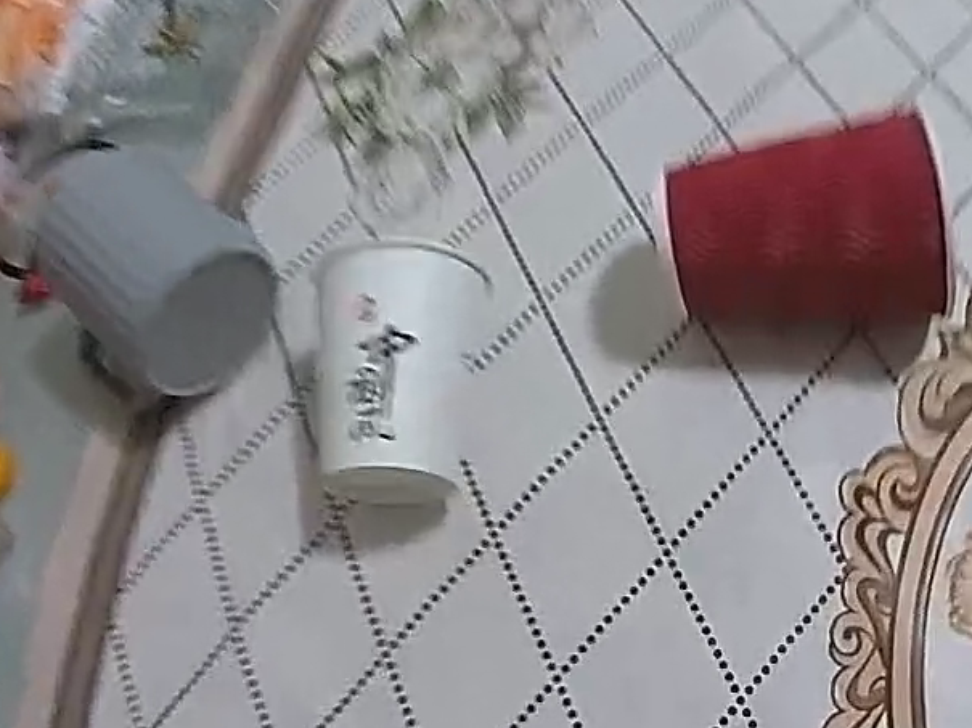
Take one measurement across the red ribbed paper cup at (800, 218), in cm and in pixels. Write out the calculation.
Physical size: about 7.2 cm
Opposite edges: (782, 138), (825, 321)
Apparent size = sqrt((825 - 782)^2 + (321 - 138)^2) = 188 px
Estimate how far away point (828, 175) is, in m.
0.341
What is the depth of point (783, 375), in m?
0.396
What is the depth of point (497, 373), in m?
0.408
